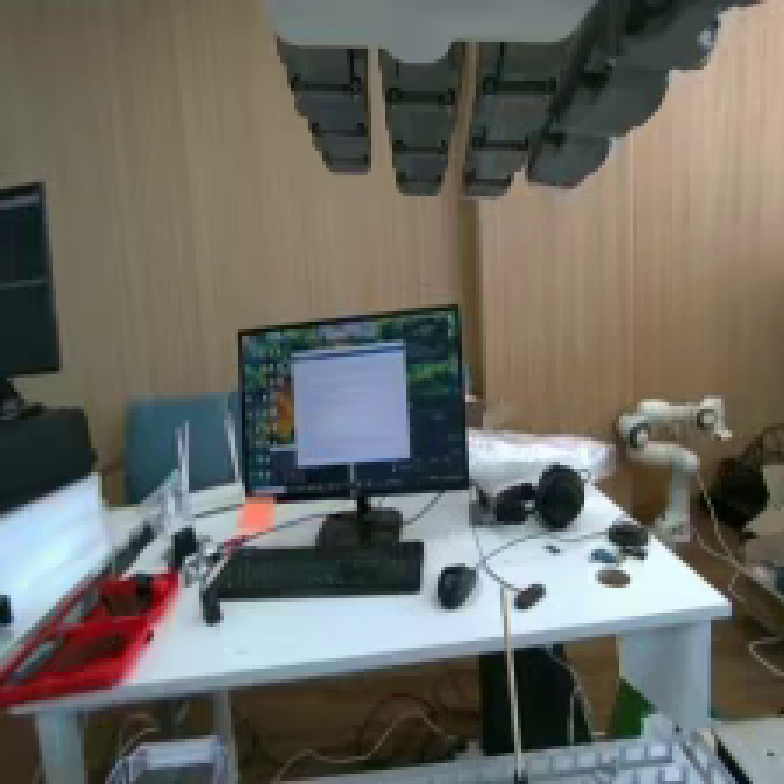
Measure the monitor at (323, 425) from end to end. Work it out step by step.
Actual size ≈ 55.3 cm
Endpoints: (241, 430), (465, 419)
Size in pixels = sqrt((465 - 241)^2 + (430 - 419)^2) = 224 px
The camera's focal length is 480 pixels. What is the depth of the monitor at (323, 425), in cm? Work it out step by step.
Distance = focal length * actual size / size in pixels = 480 * 55.3 / 224 = 118.5 cm
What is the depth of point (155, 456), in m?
2.551
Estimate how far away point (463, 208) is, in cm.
263.3
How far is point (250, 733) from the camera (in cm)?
180.2
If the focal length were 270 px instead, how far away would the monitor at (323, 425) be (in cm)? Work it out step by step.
Distance = focal length * actual size / size in pixels = 270 * 55.3 / 224 = 66.7 cm
